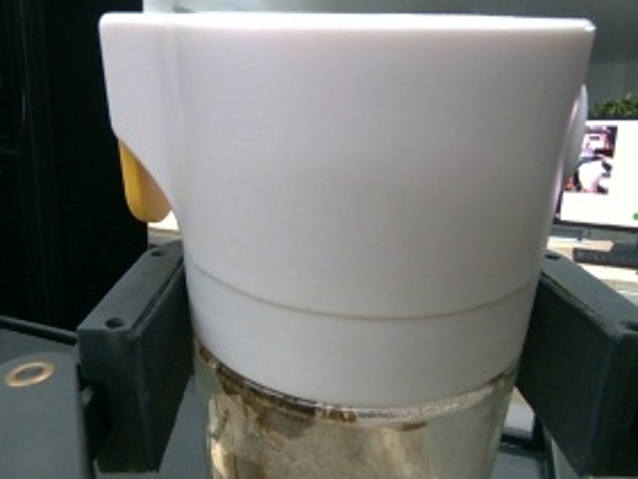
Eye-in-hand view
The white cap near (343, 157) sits 54 mm from the camera.
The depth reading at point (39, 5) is 1086 mm.
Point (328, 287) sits 61 mm from the camera.
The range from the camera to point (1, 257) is 1204 mm.
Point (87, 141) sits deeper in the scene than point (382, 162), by 1079 mm.
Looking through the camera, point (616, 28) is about 4262 mm away.
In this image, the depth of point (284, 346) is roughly 65 mm.
